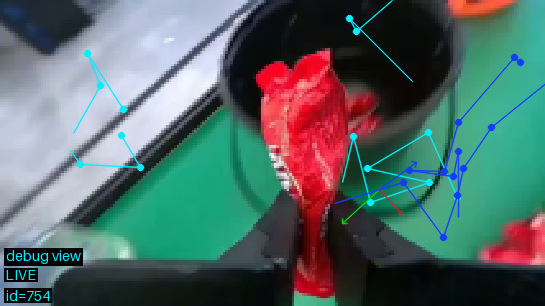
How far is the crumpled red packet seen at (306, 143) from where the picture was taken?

9 cm.

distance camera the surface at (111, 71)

196 cm.

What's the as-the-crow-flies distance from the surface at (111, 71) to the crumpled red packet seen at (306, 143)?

224 cm.

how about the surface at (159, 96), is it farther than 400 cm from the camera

No.

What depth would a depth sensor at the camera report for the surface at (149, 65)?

188 cm.

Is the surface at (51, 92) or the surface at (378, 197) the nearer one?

The surface at (378, 197).

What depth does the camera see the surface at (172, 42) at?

194 cm.

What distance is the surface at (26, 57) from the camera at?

232 cm.

